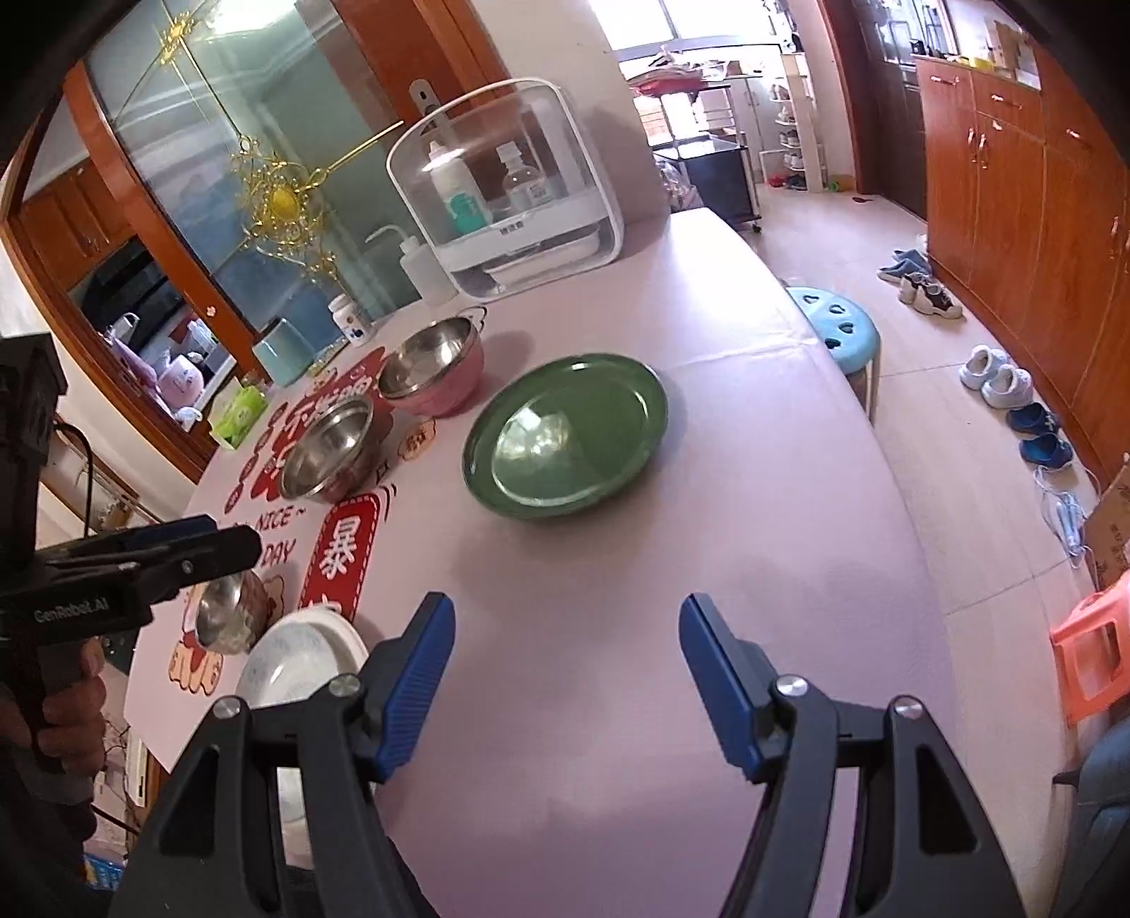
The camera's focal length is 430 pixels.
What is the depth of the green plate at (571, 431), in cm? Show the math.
Actual span ≈ 17.3 cm
Opposite edges: (468, 485), (662, 388)
Apparent span = √((662 - 468)² + (485 - 388)²) = 217 px
Distance from the camera = focal length × actual span / apparent span = 430 × 17.3 / 217 = 34.3 cm
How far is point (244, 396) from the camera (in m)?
0.717
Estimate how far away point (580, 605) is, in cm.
26.6
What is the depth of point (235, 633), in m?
0.313
